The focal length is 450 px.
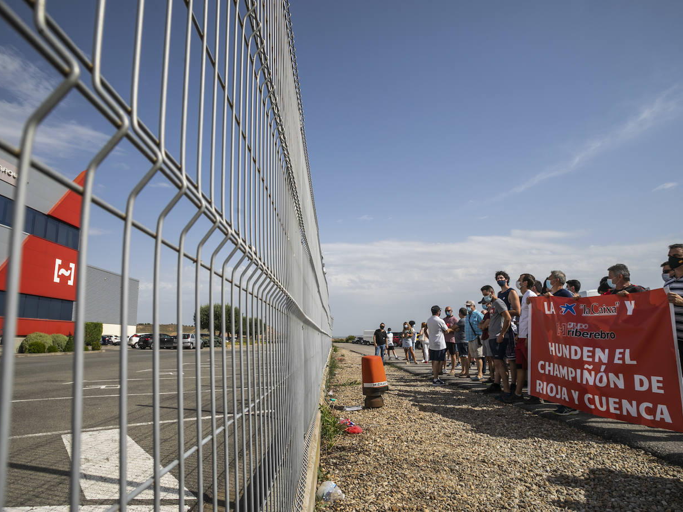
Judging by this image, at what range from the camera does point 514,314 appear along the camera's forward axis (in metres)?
8.09

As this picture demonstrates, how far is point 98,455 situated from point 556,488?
3.95 metres

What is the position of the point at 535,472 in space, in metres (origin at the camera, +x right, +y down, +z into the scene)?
(1.88, 2.10, 4.36)

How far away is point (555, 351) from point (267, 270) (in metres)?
6.31

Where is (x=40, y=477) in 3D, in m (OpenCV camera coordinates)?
(-2.18, 1.61, 3.27)

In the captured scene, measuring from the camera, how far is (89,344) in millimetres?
26824

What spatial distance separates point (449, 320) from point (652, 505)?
32.6ft

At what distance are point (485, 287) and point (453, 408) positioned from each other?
3.31 m

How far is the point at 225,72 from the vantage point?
1.39 m

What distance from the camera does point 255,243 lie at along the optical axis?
1996mm

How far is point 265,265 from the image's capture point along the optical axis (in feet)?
7.04

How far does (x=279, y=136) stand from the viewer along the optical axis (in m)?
2.91

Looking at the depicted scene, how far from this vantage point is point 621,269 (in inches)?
259

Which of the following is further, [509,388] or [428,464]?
[509,388]

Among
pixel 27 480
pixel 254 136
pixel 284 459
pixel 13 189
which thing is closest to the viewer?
pixel 13 189

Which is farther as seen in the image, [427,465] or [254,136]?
[427,465]

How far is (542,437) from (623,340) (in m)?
1.73

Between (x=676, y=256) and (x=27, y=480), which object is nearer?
(x=27, y=480)

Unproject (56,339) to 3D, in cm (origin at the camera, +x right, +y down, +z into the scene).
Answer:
(-1663, 485, 2630)

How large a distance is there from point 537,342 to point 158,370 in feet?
24.8

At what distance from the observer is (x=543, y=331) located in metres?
7.40

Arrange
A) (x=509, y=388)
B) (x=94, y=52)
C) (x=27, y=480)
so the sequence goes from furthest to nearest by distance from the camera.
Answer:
(x=509, y=388) > (x=27, y=480) > (x=94, y=52)

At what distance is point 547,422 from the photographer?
632cm
